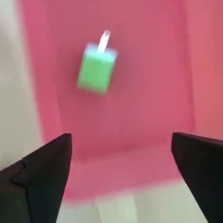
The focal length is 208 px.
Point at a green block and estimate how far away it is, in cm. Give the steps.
Pixel: (96, 70)
Opposite edges: (82, 57), (114, 65)
Size in the image = √((114 - 82)² + (65 - 57)²) = 33 px
Actual size ≈ 3.2 cm
Depth = focal length × actual size / size in the image = 208 × 3.2 / 33 = 20.2 cm
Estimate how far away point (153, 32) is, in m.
0.24
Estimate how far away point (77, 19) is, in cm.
22.5
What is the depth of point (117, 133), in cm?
24.9
